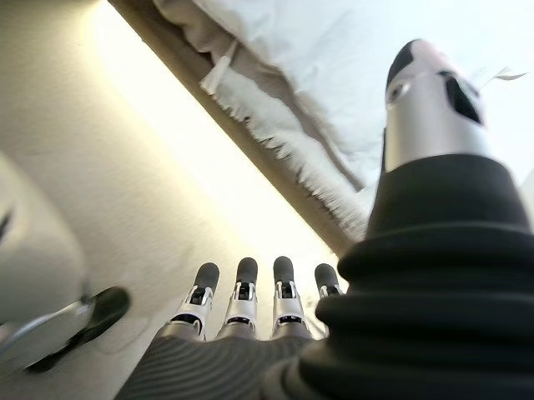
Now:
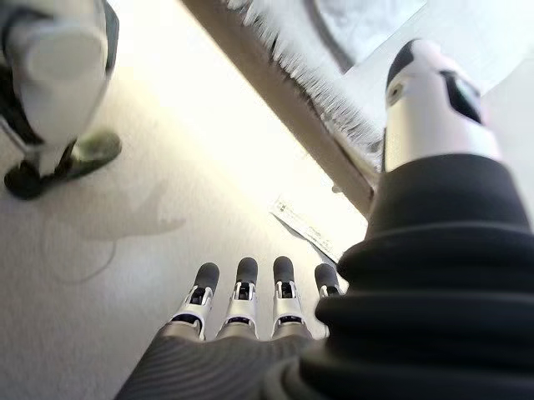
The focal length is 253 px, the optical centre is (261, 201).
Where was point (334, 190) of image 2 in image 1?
hidden
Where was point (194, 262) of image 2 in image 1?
hidden
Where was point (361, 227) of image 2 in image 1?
hidden
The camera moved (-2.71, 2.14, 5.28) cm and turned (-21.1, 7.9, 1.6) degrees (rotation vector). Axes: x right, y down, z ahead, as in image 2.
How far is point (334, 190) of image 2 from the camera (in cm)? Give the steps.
In image 1: hidden, so can't triangulate
Depth by eye: about 66.3 cm
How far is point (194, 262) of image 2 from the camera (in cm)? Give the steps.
In image 1: hidden, so can't triangulate
Depth by eye: about 52.1 cm
